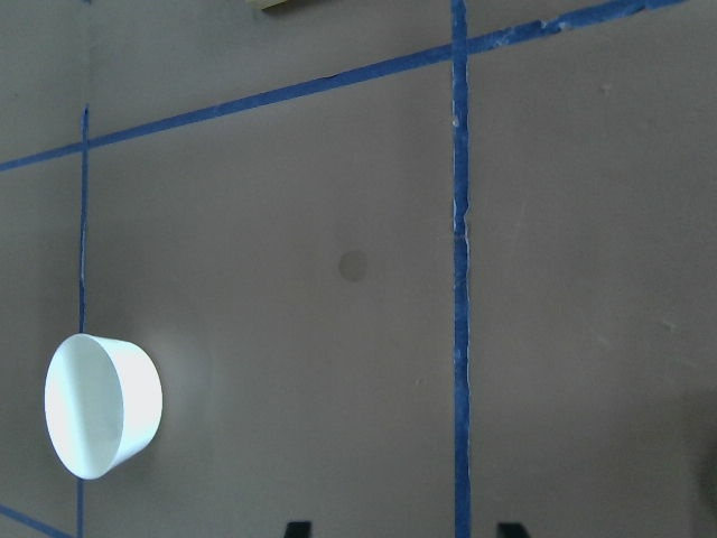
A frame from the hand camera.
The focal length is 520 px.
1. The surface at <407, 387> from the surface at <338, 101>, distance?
20.1 centimeters.
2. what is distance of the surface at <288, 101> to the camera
38.7 centimeters.
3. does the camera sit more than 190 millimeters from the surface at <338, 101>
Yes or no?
Yes.
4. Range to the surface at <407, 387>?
33.1 centimeters.
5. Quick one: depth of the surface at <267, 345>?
39.1 centimeters.
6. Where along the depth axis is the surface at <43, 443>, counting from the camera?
55.1 centimeters.
